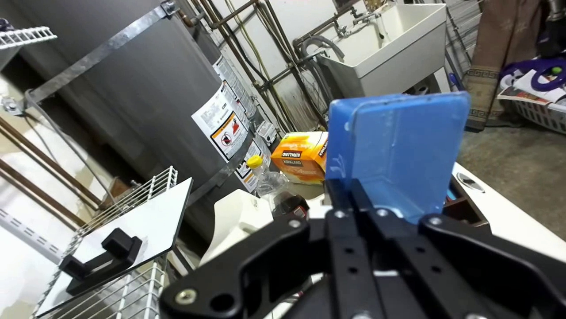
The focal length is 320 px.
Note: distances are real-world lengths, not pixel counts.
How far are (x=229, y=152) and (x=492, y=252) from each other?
109.3 cm

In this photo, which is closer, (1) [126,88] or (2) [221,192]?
(1) [126,88]

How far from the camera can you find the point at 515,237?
608 millimetres

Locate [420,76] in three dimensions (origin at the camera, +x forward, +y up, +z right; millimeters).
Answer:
(1884, 491, 785)

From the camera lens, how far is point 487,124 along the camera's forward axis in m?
2.197

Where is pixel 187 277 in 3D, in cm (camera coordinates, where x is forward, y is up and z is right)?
(9.3, -3.3, -2.8)

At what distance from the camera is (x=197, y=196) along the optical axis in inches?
46.67

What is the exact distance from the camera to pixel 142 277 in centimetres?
52.1

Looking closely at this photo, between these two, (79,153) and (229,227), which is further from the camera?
(79,153)

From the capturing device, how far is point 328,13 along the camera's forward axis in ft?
6.800

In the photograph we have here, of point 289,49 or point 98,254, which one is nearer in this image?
point 98,254

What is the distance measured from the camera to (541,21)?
6.114 ft

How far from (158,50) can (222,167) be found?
0.434 metres

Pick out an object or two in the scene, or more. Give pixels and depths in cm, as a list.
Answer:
- blue measuring cup [402, 146]: 15.9 cm

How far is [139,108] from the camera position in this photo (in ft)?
3.440

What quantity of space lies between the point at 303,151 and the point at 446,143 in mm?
753

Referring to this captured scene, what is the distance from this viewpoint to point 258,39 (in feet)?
6.680

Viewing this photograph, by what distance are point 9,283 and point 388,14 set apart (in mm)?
2165
